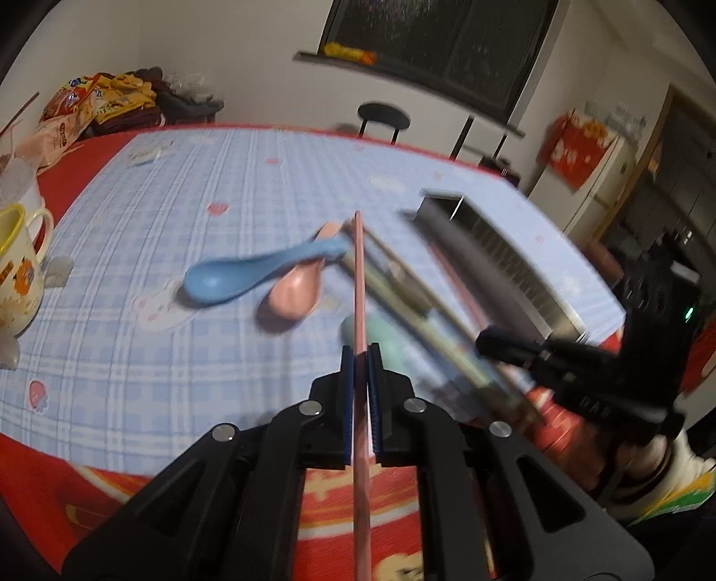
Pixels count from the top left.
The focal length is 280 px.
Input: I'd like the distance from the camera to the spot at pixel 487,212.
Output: Roughly 49.7 cm.
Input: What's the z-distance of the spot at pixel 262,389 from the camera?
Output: It's about 16.2 cm away.
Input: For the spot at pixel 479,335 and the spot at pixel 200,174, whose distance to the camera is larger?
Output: That would be the spot at pixel 200,174.
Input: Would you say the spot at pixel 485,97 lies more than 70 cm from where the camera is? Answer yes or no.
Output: yes
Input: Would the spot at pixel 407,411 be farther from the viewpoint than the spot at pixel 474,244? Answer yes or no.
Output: no
